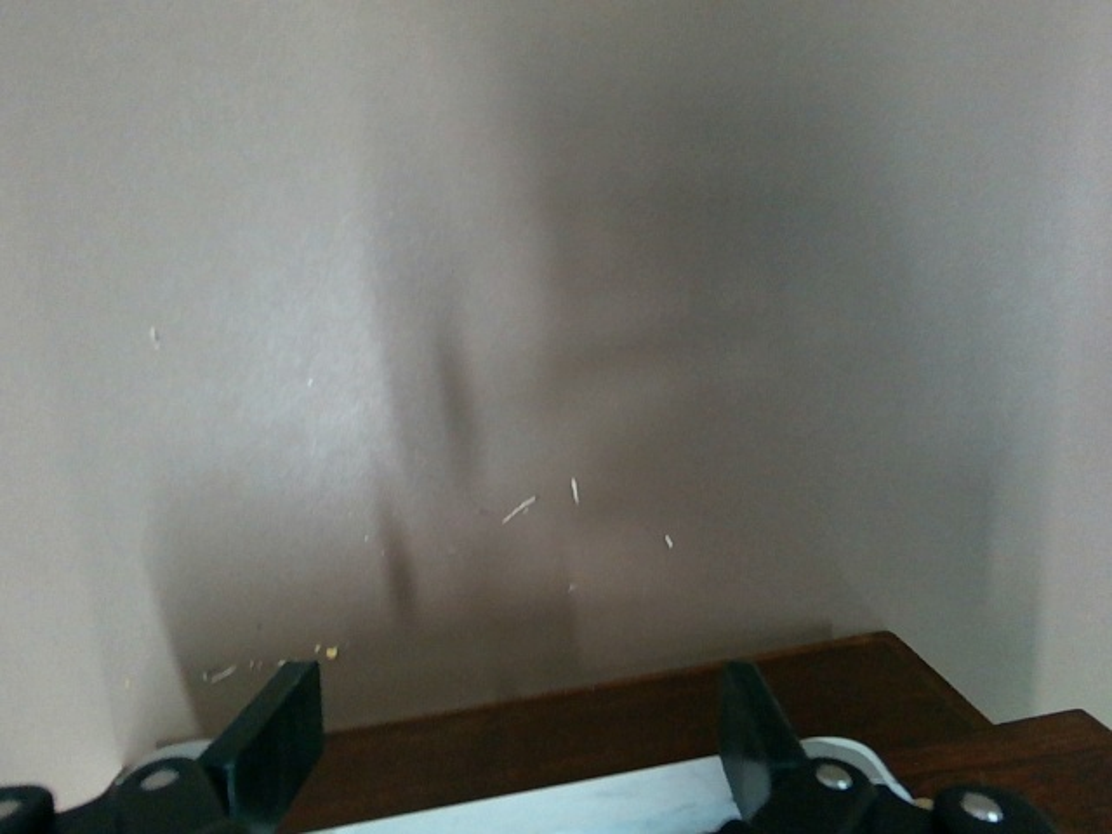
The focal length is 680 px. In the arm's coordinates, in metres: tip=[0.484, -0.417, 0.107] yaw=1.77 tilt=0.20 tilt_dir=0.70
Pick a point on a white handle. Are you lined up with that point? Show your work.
White handle: at (574, 803)
Going straight down, the gripper lands at: (507, 504)
Gap right in the image ≈ 0.017 m
Gap up in the image ≈ -0.076 m
Image right, in the arm's axes = (cos(yaw), sin(yaw)) = (cos(1.77), sin(1.77)) = (-0.198, 0.980)
Image up, in the arm's axes = (-sin(yaw), cos(yaw)) = (-0.980, -0.198)
Move = gap right * image right + gap up * image up = 0.017 * (-0.198, 0.980) + (-0.076) * (-0.980, -0.198) = (0.071, 0.032) m
Target = tip + move = (0.484, -0.417) + (0.071, 0.032) = (0.555, -0.385) m
Distance to move = sqrt(0.071^2 + 0.032^2) = 0.078 m
Lined up (within 0.02 m)? 0.078 >= 0.02, so no
